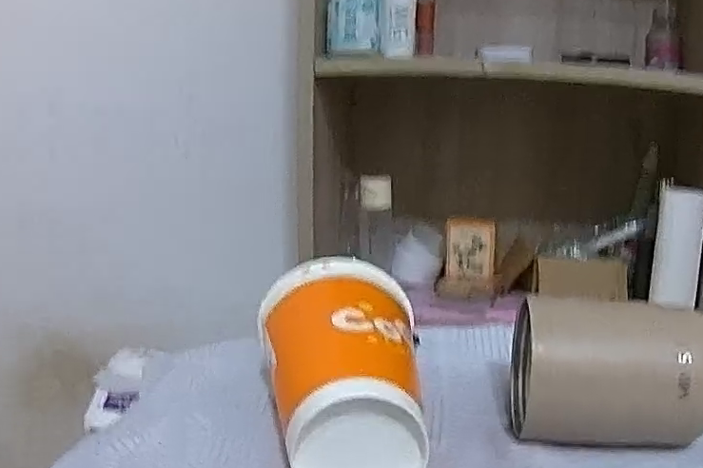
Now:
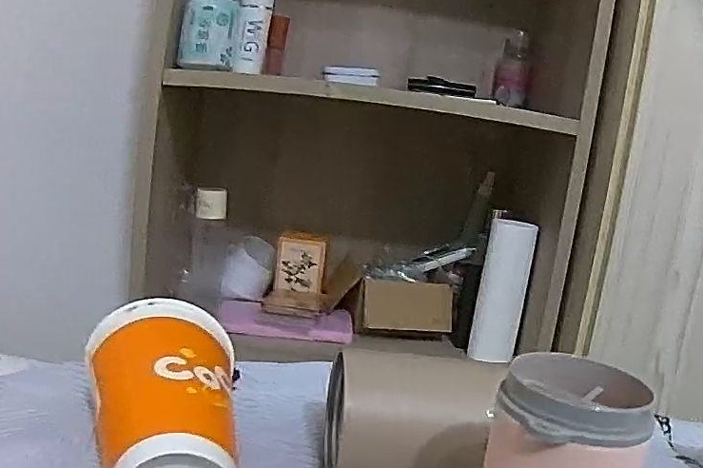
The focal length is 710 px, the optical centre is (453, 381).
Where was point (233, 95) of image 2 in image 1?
[387, 82]
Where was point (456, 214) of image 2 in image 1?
[623, 190]
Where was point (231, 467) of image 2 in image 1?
[418, 414]
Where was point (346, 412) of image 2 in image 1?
[534, 360]
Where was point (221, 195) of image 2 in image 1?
[385, 181]
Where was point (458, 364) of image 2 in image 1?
[648, 310]
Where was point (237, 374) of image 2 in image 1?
[416, 335]
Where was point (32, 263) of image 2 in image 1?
[198, 266]
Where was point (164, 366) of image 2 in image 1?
[342, 319]
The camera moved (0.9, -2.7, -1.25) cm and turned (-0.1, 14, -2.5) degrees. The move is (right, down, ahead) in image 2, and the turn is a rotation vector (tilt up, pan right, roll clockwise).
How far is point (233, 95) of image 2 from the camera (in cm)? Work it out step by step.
Same point in image 1: (387, 82)
Lens distortion: too large to triangulate
Depth ≈ 91.7 cm
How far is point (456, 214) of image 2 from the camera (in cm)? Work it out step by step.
Same point in image 1: (623, 190)
Lens distortion: too large to triangulate
Depth ≈ 104.6 cm
